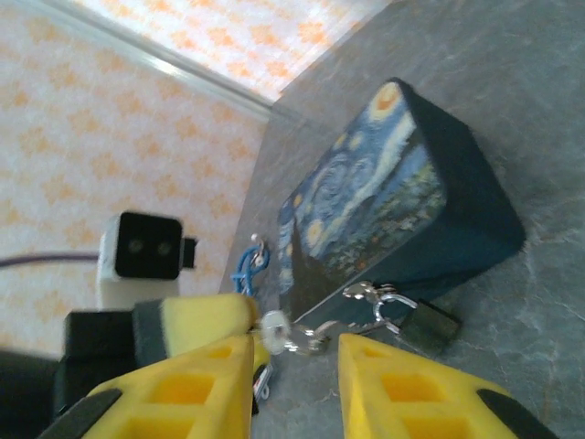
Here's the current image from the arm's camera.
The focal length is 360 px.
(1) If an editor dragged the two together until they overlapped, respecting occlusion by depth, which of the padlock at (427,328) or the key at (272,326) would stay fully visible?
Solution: The key.
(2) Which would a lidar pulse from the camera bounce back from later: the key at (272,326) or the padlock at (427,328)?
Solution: The padlock.
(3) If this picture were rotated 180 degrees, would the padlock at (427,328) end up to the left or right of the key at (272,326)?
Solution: Left.
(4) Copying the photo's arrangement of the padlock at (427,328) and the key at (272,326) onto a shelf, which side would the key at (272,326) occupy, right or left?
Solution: Left.
